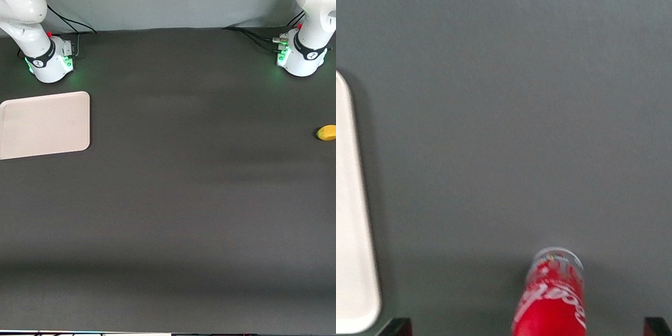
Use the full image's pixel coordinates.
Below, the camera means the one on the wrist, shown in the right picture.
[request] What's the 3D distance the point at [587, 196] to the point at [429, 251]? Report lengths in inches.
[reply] It comes to 6.3in.
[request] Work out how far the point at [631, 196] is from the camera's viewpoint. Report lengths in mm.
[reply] Somewhere near 350mm.
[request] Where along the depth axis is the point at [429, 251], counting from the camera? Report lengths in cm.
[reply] Looks like 38.5cm.
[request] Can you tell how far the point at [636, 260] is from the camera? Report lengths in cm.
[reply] 35.7cm from the camera.
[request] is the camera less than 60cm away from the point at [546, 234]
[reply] yes
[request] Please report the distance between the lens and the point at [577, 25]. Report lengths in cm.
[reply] 34.0cm.
